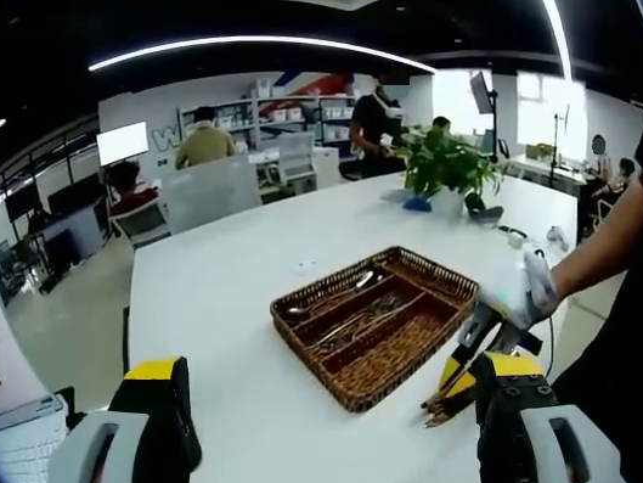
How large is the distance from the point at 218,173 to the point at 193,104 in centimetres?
443.3

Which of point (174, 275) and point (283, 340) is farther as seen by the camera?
point (174, 275)

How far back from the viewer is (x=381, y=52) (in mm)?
3912

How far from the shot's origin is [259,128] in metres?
4.802

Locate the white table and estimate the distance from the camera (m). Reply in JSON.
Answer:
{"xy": [226, 268], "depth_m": 0.681}

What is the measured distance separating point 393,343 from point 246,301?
325mm

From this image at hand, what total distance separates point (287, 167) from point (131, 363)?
2631 mm

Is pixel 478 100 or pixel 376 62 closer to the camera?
pixel 478 100

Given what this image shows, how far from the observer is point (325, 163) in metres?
3.041

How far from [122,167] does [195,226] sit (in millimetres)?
1085

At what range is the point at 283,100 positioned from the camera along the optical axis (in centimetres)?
483.8

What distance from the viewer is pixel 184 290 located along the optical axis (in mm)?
596

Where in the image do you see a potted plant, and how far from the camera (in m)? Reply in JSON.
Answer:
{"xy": [445, 164], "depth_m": 0.756}

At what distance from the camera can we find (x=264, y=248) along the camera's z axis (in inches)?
30.36

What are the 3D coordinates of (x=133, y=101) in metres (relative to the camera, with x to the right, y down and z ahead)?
(-3.650, -2.754, 3.444)

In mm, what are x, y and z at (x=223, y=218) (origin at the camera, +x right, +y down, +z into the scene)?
(-432, -104, 1074)

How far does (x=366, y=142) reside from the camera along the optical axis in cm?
161.4

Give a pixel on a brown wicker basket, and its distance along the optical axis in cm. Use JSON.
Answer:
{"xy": [330, 277], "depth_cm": 53.2}

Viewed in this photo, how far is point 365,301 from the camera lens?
0.490 metres

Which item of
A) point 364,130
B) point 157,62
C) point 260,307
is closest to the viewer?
point 260,307
